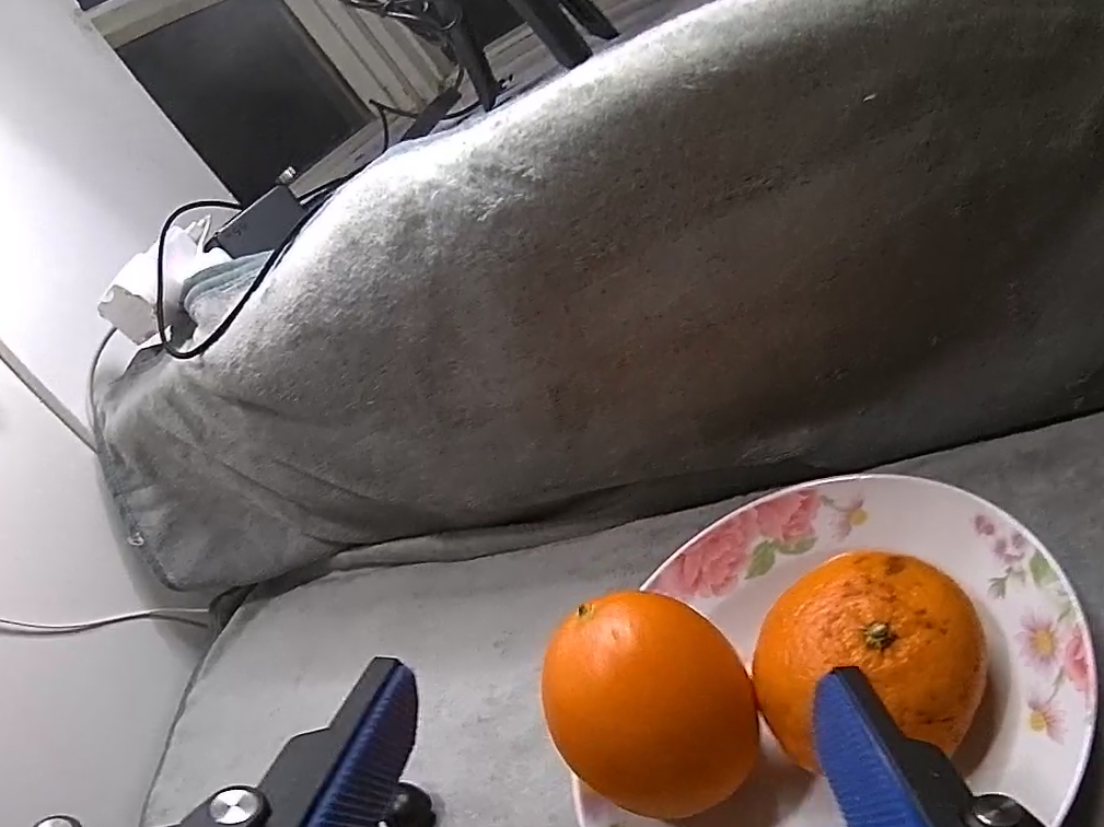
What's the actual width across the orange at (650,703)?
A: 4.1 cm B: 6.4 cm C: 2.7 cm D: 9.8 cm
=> B: 6.4 cm
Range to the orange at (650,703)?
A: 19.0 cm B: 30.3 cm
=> A: 19.0 cm
